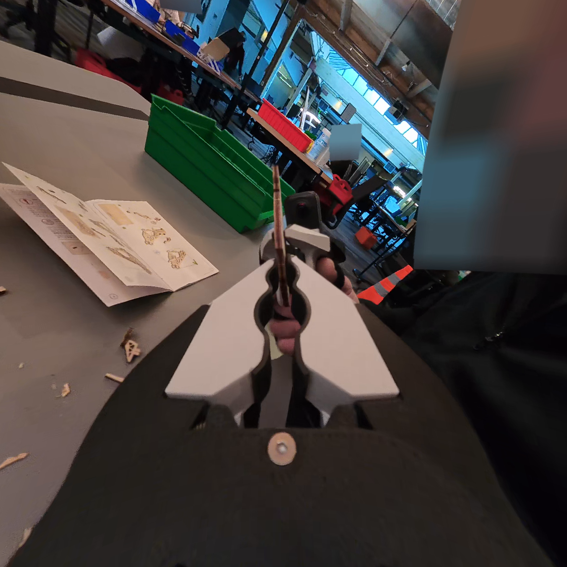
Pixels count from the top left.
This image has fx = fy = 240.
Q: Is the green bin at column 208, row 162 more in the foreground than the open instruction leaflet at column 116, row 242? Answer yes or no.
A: no
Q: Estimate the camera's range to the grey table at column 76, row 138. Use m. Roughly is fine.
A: I'd estimate 0.38 m.
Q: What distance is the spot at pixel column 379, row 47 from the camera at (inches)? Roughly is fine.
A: Around 194 in.
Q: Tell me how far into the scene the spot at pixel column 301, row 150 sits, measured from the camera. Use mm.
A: It's 1729 mm away.
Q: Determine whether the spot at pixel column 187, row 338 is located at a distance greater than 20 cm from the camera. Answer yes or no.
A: no
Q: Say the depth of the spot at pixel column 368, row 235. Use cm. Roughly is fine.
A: Around 470 cm.
